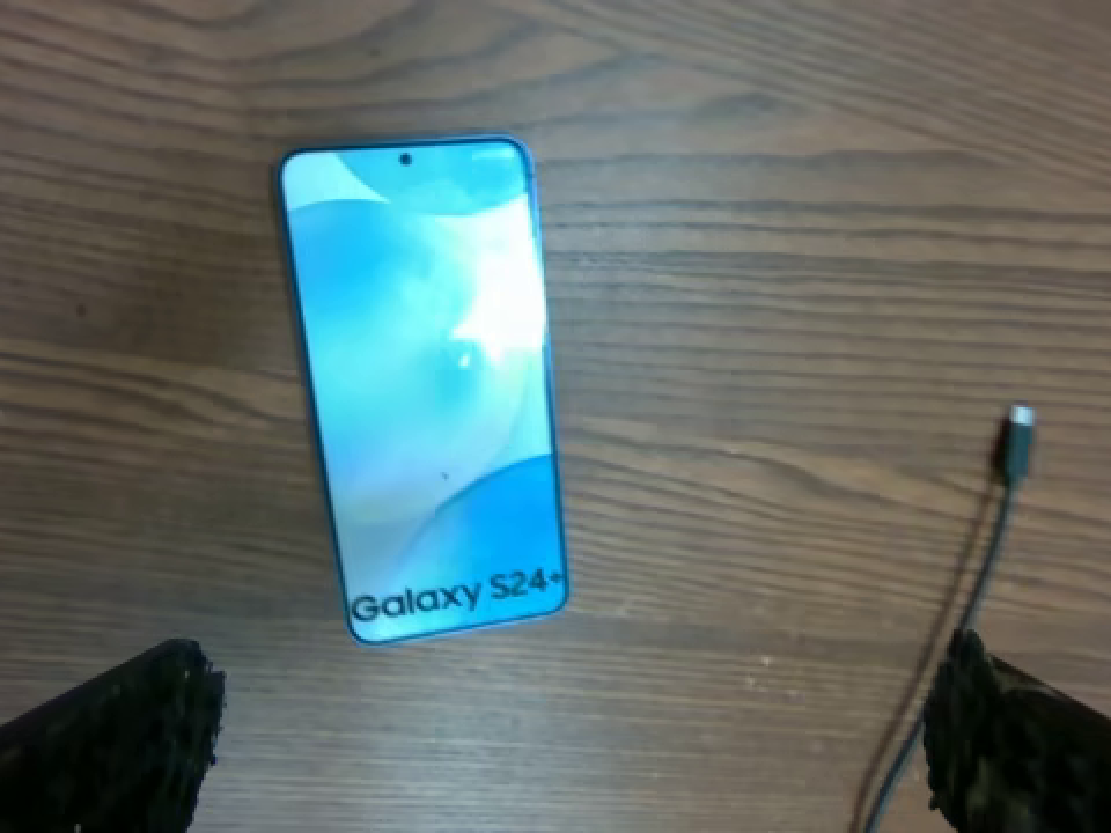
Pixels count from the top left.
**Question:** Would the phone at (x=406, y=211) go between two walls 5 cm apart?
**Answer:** no

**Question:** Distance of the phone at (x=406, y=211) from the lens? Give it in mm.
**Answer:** 226 mm

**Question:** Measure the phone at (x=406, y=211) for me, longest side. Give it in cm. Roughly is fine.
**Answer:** 16 cm

